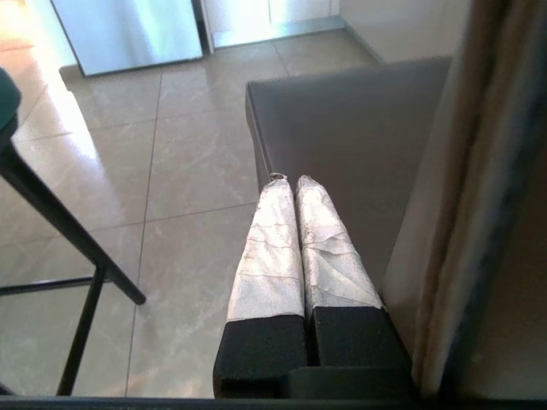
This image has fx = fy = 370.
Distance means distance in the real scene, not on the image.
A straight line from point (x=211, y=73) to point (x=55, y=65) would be 1.0 meters long.
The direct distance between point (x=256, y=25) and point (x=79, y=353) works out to 1.9 meters.
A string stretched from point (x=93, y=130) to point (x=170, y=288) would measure 0.9 meters.
